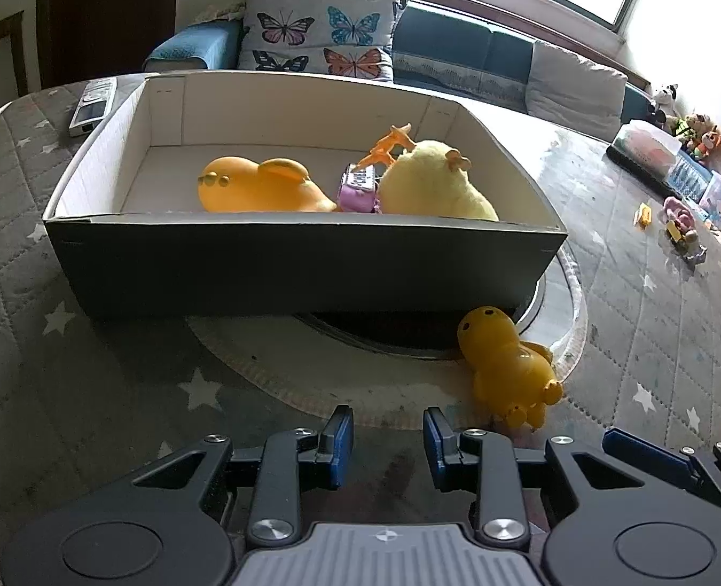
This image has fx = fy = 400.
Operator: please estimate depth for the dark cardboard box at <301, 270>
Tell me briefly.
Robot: Maybe 7.5 inches.
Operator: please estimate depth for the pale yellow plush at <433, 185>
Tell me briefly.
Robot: Maybe 8.1 inches.
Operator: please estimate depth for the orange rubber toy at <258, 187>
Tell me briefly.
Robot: Maybe 8.5 inches.
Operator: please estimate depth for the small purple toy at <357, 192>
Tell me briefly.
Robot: Maybe 8.8 inches.
